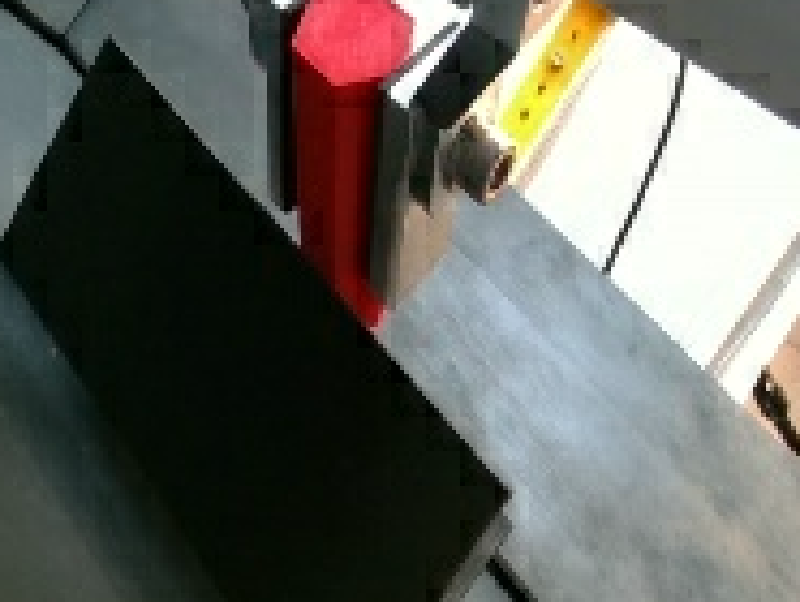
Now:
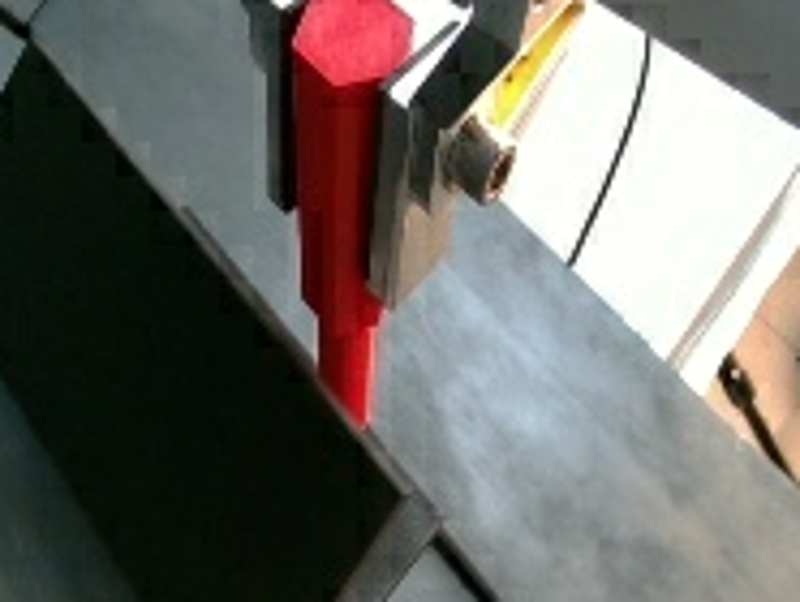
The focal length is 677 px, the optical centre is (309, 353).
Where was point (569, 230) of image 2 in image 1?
[604, 240]
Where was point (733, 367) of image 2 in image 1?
[767, 381]
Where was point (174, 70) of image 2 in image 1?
[208, 81]
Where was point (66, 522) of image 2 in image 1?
[153, 522]
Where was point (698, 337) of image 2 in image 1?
[737, 347]
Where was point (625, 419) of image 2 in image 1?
[667, 429]
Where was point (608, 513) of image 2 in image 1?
[653, 525]
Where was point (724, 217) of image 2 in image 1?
[762, 226]
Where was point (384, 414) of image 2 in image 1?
hidden
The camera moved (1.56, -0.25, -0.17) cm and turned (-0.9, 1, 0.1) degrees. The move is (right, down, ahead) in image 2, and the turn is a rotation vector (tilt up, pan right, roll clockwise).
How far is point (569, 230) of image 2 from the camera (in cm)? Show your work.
Same point in image 1: (604, 240)
Lens distortion: small, but non-square pixels can throw off triangulation
Estimated depth: about 53.1 cm
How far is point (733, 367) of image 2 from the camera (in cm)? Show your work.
Same point in image 1: (767, 381)
Lens distortion: small
Without the rotation = (767, 381) rotated by (0.9, -1, -0.1) degrees = (750, 369)
Disparity in x = 750 - 733 = 17 px
Pixels from centre = 750 - 309 = 441 px
Depth = (focal length * move right - pixels from centre * move ahead) / disparity = (677 * 1.56 - 441 * (-0.17)) / 17 = (1056.12 - (-74.97)) / 17 = 1131.09 / 17 = 66.5 cm
